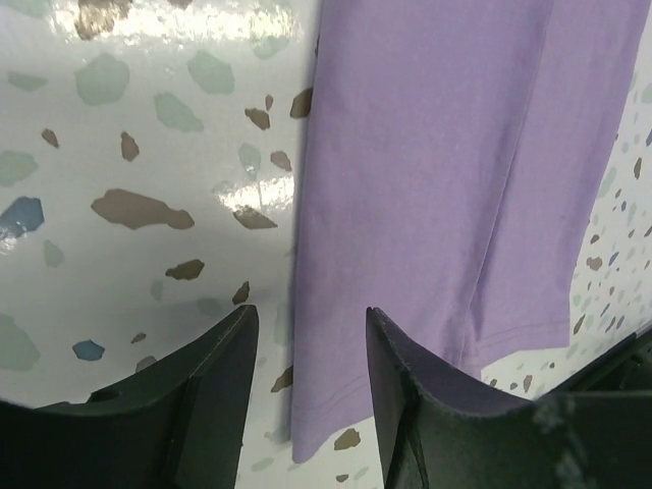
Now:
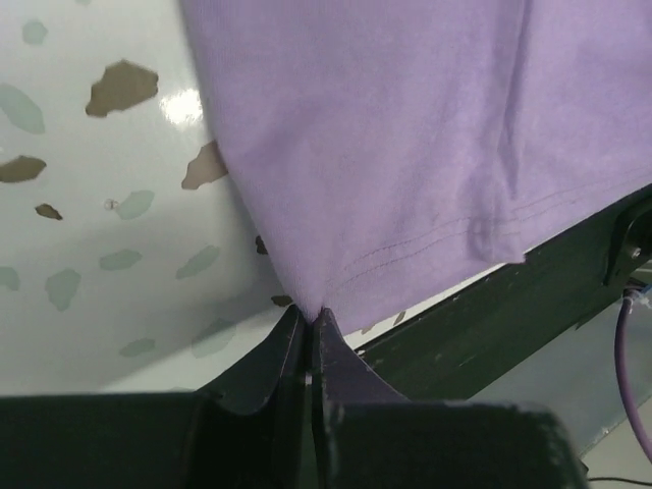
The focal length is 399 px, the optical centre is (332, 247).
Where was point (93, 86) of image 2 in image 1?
[277, 379]
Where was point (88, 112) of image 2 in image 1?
[271, 391]
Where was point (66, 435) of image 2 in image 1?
on the gripper
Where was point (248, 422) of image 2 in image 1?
on the gripper
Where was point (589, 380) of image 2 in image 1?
out of view
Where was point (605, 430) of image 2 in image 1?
out of view
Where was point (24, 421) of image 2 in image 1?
on the gripper
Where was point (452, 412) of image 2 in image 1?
on the gripper
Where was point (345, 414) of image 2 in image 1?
on the gripper
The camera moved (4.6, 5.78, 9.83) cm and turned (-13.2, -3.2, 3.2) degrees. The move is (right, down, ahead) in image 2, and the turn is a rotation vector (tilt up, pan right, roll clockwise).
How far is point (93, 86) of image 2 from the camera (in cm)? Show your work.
Same point in image 1: (277, 379)
Lens distortion: small
Corrected for the turn = (277, 379) rotated by (13.2, 3.2, -3.2) degrees = (306, 284)
Parallax in x = 306 - 93 = 213 px
Pixels from centre = 306 - 332 = -26 px
Depth = (focal length × move right - pixels from centre × move ahead) / parallax = (399 × 4.6 - (-26) × 9.83) / 213 = (1835.4 - (-255.58)) / 213 = 2090.98 / 213 = 9.8 cm
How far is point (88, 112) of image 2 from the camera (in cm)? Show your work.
Same point in image 1: (271, 391)
Lens distortion: small
Corrected for the turn = (271, 391) rotated by (13.2, 3.2, -3.2) degrees = (302, 295)
Parallax in x = 302 - 88 = 214 px
Pixels from centre = 302 - 332 = -30 px
Depth = (focal length × move right - pixels from centre × move ahead) / parallax = (399 × 4.6 - (-30) × 9.83) / 214 = (1835.4 - (-294.9)) / 214 = 2130.3 / 214 = 10.0 cm
